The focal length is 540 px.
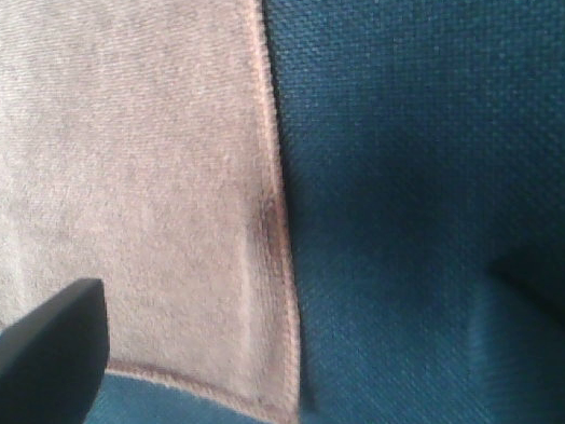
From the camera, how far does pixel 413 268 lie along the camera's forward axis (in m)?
0.132

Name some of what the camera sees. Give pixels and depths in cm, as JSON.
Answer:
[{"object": "towel", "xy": [102, 128], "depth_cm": 17.3}]

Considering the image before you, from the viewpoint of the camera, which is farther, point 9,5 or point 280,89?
point 9,5

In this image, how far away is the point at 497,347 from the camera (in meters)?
0.109

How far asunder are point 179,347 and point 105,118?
8.0 centimetres

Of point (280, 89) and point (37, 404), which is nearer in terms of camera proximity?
point (37, 404)

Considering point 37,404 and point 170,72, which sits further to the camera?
point 170,72

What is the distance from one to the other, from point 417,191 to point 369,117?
0.021m

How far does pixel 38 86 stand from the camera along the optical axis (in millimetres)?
185

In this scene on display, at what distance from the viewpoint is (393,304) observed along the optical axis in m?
0.138

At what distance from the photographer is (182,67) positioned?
148 millimetres

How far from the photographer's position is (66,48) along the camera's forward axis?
0.561ft

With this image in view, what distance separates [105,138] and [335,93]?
84mm

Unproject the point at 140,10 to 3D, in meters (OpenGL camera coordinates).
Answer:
(-0.040, 0.057, -0.149)

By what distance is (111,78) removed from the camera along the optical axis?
164 mm

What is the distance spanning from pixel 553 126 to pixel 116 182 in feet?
0.426

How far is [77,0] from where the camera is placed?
162 millimetres

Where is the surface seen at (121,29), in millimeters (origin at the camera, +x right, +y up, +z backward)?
(-47, 53, -156)
